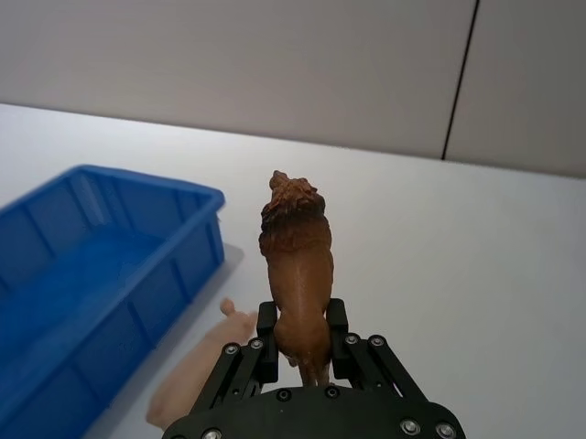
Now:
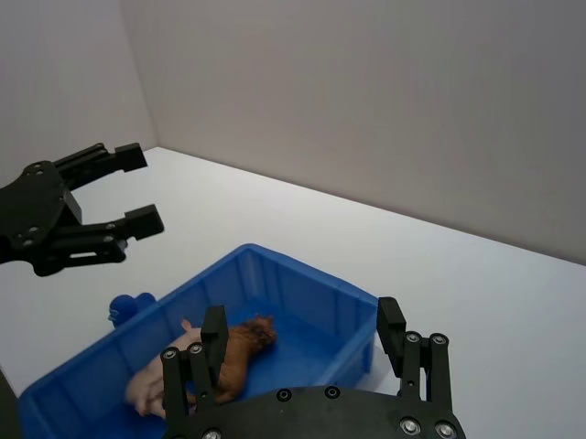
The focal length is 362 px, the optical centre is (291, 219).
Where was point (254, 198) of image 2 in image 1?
[101, 139]
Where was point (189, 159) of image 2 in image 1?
[20, 111]
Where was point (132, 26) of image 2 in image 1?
out of view
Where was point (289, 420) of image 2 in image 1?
on the gripper
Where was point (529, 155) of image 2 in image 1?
[351, 56]
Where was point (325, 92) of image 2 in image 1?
[157, 12]
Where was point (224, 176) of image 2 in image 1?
[66, 122]
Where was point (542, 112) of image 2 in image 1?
[353, 11]
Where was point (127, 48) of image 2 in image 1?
out of view
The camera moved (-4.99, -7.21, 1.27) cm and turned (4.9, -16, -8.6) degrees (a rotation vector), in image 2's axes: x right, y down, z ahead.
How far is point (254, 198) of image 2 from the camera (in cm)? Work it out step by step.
Same point in image 1: (101, 139)
Lens distortion: small
Corrected for the turn = (101, 139) rotated by (-4.9, 16, 8.6) degrees = (228, 159)
Parallax in y = 159 - 198 = -39 px
Pixels from centre = 159 - 219 = -60 px
Depth = (focal length · move down - pixels from centre · move ahead) / parallax = (362 · (-7.21) - (-60) · 1.27) / (-39) = (-2610.02 - (-76.2)) / (-39) = -2533.82 / (-39) = 65.0 cm
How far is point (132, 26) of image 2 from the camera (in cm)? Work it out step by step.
Same point in image 1: out of view, so can't triangulate
Depth by eye ≈ 79.4 cm
